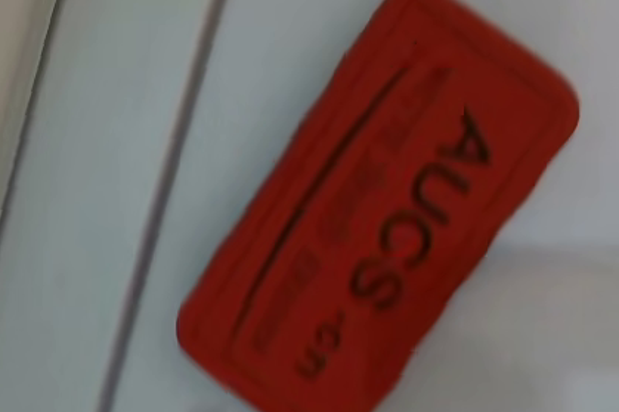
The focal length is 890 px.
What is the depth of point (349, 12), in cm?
22.9
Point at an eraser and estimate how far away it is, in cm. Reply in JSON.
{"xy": [383, 217], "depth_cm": 21.6}
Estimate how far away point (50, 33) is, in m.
0.240
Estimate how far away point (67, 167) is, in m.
0.244
